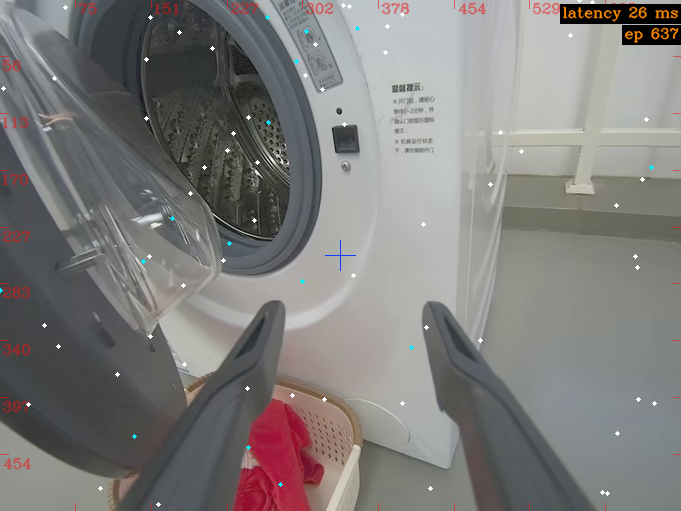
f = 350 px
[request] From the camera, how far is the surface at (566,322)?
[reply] 660 mm
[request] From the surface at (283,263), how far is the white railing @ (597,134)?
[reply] 877 mm
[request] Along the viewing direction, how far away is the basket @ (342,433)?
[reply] 417 mm
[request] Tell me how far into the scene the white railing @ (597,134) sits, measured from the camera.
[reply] 825 mm
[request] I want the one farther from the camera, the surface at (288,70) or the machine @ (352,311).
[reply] the machine @ (352,311)
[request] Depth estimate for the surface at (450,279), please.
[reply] 283 mm
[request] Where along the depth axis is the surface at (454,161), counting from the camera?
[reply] 236 mm
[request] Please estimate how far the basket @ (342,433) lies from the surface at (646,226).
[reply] 909 mm
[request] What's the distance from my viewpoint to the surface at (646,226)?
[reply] 825 mm
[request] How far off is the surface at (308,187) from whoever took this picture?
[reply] 320 mm
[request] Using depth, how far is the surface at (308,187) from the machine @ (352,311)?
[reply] 134 mm
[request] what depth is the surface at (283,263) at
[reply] 398 mm
